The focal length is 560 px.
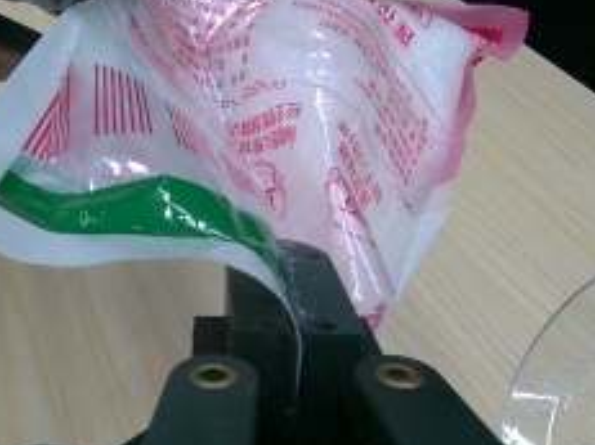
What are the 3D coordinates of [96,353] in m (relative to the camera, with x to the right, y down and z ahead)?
(-0.096, 0.063, 0.254)

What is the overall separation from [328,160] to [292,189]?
1.1 centimetres

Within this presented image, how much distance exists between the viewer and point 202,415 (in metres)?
0.065

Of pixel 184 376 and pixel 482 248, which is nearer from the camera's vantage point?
pixel 184 376

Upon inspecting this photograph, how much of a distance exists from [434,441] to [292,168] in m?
0.084

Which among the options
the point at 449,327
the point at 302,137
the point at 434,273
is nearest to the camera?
the point at 302,137

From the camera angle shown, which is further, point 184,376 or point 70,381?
point 70,381

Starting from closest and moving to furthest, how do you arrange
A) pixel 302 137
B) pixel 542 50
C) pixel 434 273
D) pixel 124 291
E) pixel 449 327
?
pixel 302 137, pixel 124 291, pixel 449 327, pixel 434 273, pixel 542 50

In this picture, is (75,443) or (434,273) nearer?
(75,443)

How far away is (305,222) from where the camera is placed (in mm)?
137

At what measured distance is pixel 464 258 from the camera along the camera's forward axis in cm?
35.8

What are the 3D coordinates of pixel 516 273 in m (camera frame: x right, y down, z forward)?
(0.131, 0.032, 0.358)

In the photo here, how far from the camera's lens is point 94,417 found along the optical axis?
233mm

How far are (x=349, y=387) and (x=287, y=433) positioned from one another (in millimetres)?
14

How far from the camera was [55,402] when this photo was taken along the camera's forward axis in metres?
0.233

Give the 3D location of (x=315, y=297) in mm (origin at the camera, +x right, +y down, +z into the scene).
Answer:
(3, 12, 93)

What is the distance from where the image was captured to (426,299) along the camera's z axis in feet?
1.070

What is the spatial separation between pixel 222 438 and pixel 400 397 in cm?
2.3

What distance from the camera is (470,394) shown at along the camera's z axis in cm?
28.7

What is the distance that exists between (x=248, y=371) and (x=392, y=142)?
9.6 cm

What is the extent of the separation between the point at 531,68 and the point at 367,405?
22.28 inches

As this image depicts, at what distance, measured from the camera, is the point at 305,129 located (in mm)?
138

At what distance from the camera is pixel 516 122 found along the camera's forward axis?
48.9 cm
